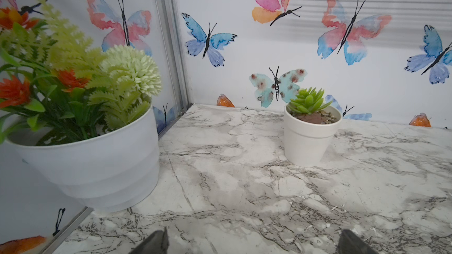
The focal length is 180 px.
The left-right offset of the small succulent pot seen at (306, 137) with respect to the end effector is 0.089 m to the right.
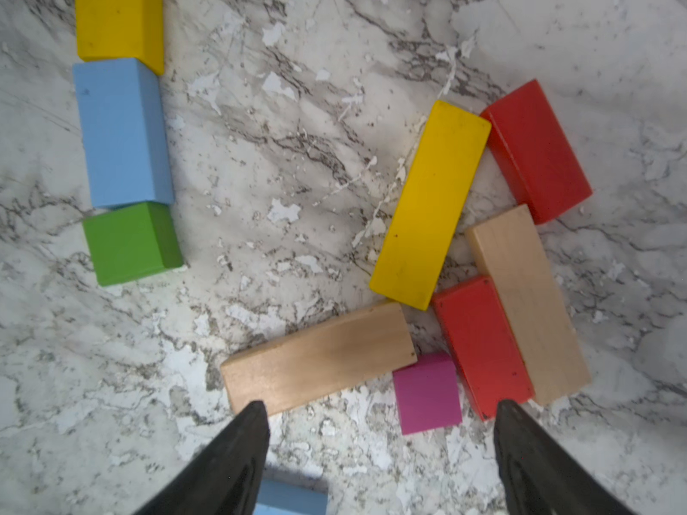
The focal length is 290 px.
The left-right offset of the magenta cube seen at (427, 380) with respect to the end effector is 0.025 m to the right.
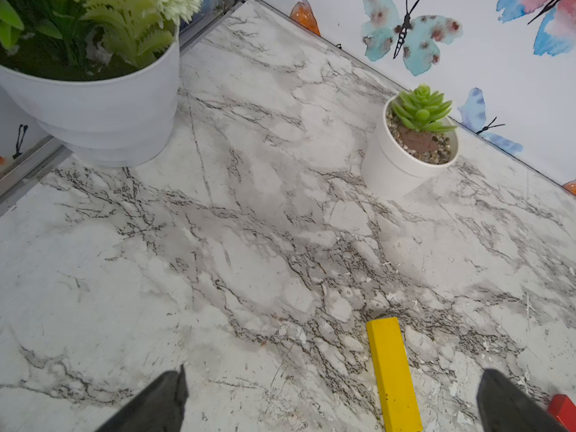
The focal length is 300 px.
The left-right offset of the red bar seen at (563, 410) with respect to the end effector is 0.246 m to the right.
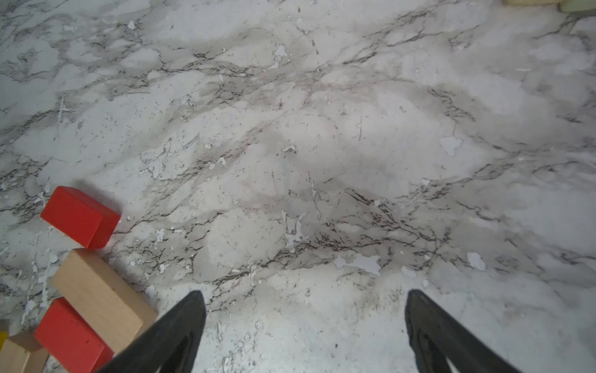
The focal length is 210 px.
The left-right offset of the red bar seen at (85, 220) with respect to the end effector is 0.183 m to the left.
